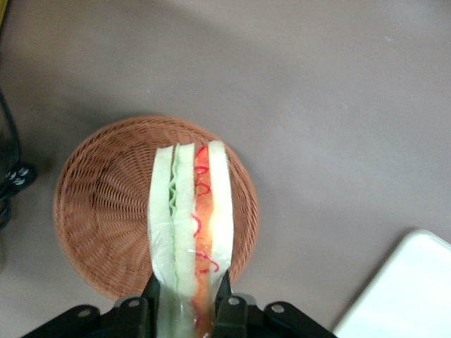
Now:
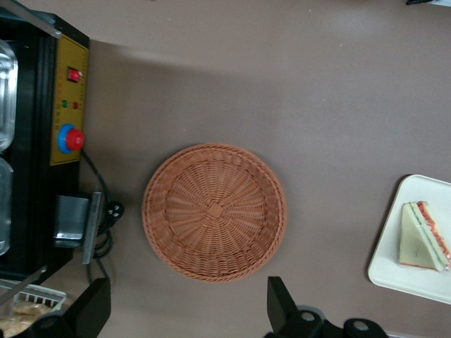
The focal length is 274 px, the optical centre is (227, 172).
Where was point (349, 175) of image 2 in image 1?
[346, 212]
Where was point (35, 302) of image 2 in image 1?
out of view
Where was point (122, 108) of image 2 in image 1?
[66, 34]
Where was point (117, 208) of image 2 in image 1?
[25, 172]
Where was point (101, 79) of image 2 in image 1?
out of view
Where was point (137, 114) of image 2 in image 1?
[87, 49]
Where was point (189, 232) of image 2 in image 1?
[120, 231]
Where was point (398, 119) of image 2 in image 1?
[428, 158]
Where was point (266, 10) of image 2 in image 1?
out of view
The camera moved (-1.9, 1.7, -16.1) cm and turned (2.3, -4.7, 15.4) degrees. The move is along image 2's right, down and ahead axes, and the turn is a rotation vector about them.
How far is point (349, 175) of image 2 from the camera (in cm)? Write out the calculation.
In image 1: (346, 212)
Lens distortion: small
Without the rotation = (346, 212) rotated by (-2.3, 4.7, -15.4) degrees = (382, 187)
Disparity in x = 382 - 349 = 33 px
Pixels from centre = 382 - 227 = 155 px
Depth = (focal length · move right - pixels from centre · move ahead) / disparity = (274 · (-1.9) - 155 · (-16.1)) / 33 = (-520.6 - (-2495.5)) / 33 = 1974.9 / 33 = 59.8 cm
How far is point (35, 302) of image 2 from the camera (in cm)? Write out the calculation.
In image 1: out of view, so can't triangulate
Depth by eye ≈ 62.3 cm
